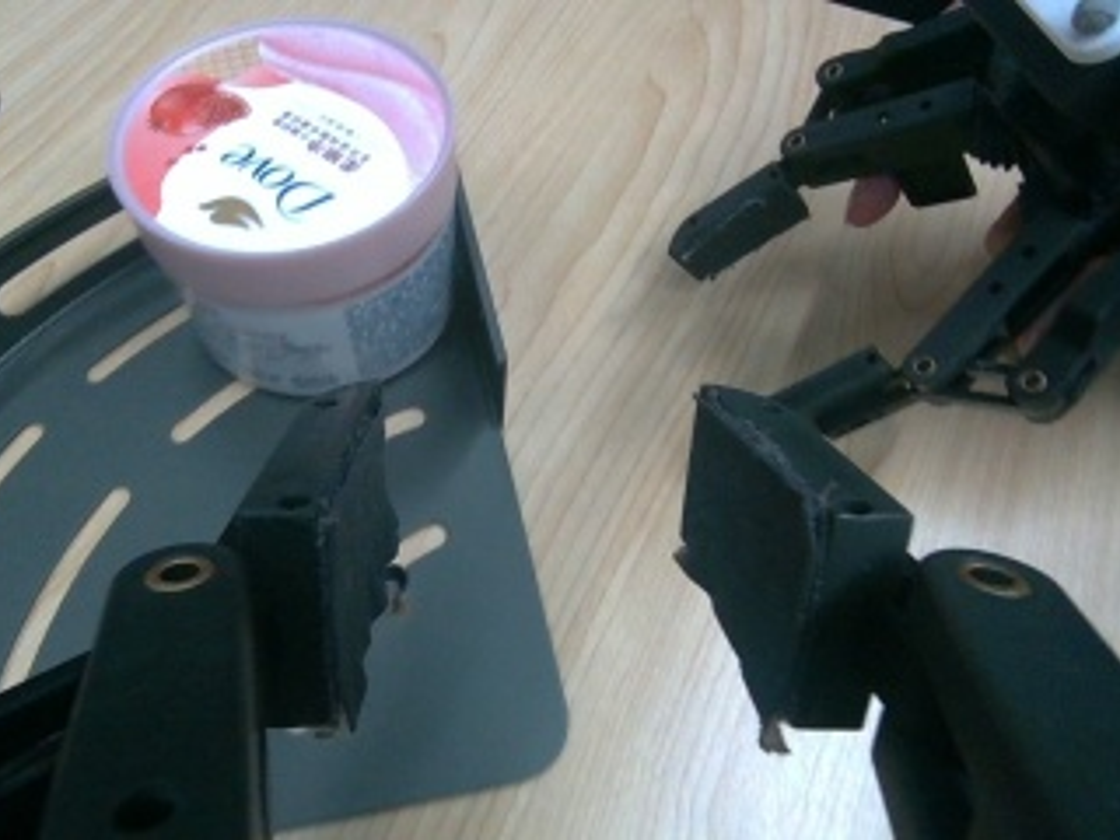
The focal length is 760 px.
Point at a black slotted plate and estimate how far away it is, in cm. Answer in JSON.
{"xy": [460, 733], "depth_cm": 19.8}
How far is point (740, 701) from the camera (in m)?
0.203
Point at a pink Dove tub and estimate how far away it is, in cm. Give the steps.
Pixel: (281, 152)
Edge pixels: (127, 208), (453, 208)
Size in the image = 453 - 127 = 326 px
Actual size ≈ 8.6 cm
Distance from the camera = focal length · actual size / size in the image = 760 · 8.6 / 326 = 20.0 cm
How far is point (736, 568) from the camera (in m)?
0.094
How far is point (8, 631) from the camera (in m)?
0.213
